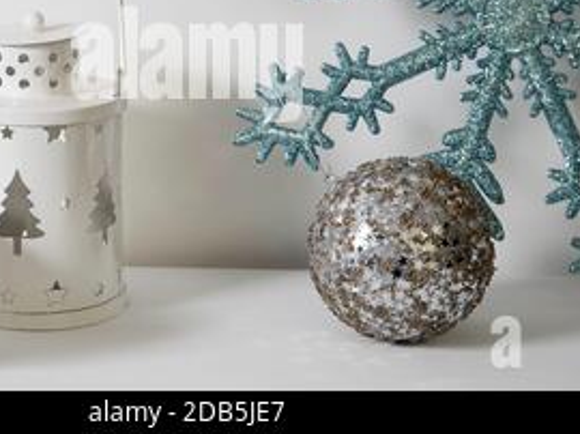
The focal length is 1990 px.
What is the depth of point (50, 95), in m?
0.902
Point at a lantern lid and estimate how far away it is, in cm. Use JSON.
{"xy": [29, 108], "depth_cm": 88.5}
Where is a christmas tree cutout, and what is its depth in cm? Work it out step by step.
Location: (18, 215)
Opposite edges: (16, 172), (18, 254)
Apparent size = √((18 − 16)² + (254 − 172)²) = 82 px
Actual size ≈ 3.7 cm
Distance from the camera = focal length × actual size / apparent size = 1990 × 3.7 / 82 = 89.8 cm
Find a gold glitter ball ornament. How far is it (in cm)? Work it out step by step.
Location: (400, 250)
Opposite edges: (338, 181), (462, 319)
Apparent size = √((462 − 338)² + (319 − 181)²) = 186 px
Actual size ≈ 7.9 cm
Distance from the camera = focal length × actual size / apparent size = 1990 × 7.9 / 186 = 84.5 cm
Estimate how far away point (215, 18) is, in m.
0.981
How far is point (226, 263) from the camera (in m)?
1.008
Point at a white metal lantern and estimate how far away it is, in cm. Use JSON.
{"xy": [37, 168], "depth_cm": 88.9}
